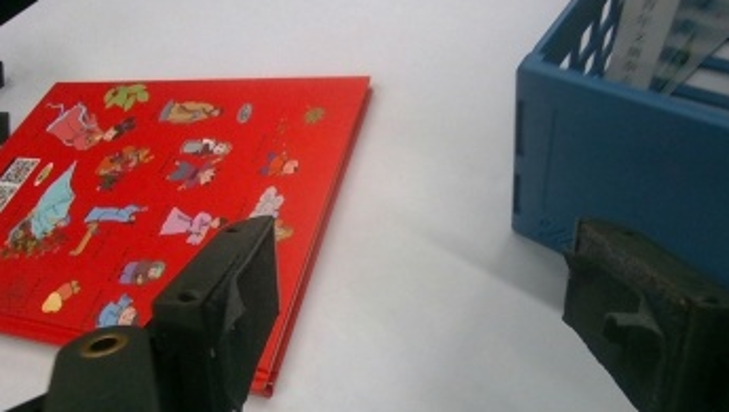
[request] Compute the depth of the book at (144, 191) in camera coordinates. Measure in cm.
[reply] about 25.1 cm
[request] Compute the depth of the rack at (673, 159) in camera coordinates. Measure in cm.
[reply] about 11.7 cm
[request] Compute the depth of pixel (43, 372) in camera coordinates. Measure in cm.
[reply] about 21.7 cm
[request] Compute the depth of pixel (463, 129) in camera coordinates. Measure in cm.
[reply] about 23.5 cm
